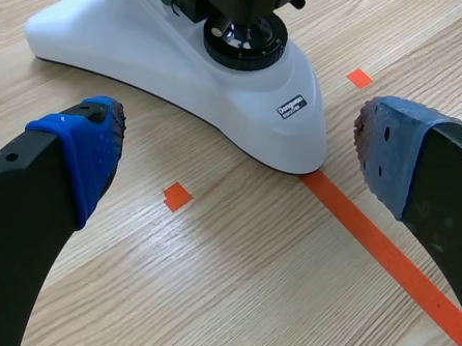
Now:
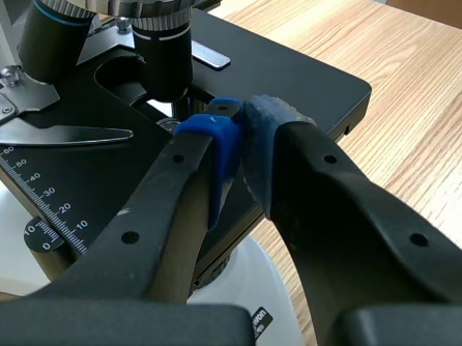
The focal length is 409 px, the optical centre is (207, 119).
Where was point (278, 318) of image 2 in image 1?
[310, 103]
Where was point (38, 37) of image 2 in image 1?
out of view
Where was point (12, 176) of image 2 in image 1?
out of view
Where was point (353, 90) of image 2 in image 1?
out of view
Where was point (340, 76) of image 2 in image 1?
out of view
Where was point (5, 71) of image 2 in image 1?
out of view
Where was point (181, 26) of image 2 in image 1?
out of view
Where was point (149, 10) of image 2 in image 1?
out of view
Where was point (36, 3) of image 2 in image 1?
out of view
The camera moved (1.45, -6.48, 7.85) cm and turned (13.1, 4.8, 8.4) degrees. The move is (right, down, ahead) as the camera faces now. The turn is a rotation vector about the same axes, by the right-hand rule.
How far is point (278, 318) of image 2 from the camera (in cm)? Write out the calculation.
Same point in image 1: (310, 103)
Lens distortion: small
Without the rotation = (310, 103) rotated by (-13.1, -4.8, -8.4) degrees = (279, 184)
Disparity in y = 184 - 318 = -134 px
Pixels from centre = 184 - 119 = 65 px
Depth = (focal length * move down - pixels from centre * move ahead) / disparity = (409 * (-6.48) - 65 * 7.85) / (-134) = (-2650.32 - 510.25) / (-134) = -3160.57 / (-134) = 23.6 cm
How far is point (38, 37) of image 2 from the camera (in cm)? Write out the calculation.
Same point in image 1: out of view, so can't triangulate
Depth ~ 15.2 cm
